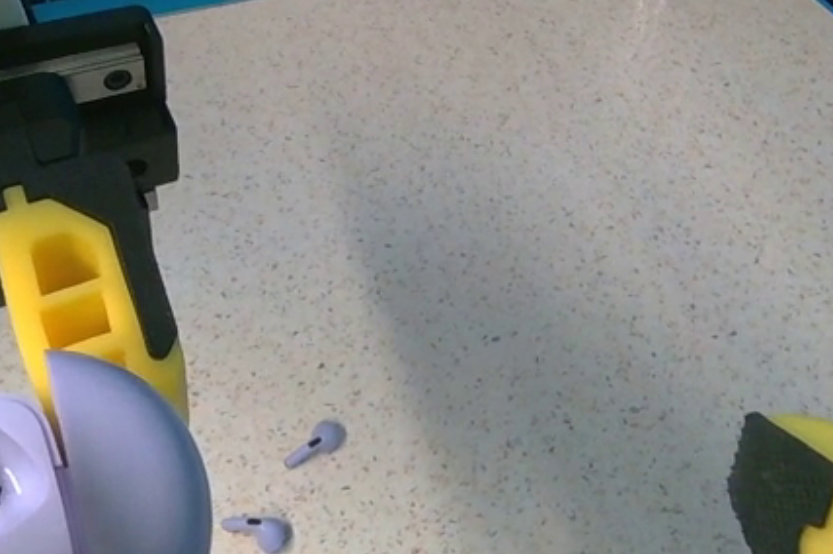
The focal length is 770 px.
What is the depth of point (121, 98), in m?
0.167
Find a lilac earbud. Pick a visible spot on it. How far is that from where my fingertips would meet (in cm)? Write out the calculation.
Where the fingertips would meet: at (361, 455), depth ~ 9.3 cm
Lilac earbud: at (272, 533), depth ~ 37.9 cm
Forward = object depth - fingertip depth = 37.9 - 9.3 = 28.6 cm
Right of the fingertips ~ -4.0 cm
Down from the fingertips ~ 14.6 cm
Distance = sqrt(forward**2 + right**2 + down**2) = sqrt(28.6**2 + (-4.0)**2 + 14.6**2) = 32.4 cm
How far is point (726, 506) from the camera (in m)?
0.388
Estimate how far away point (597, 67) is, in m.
0.625
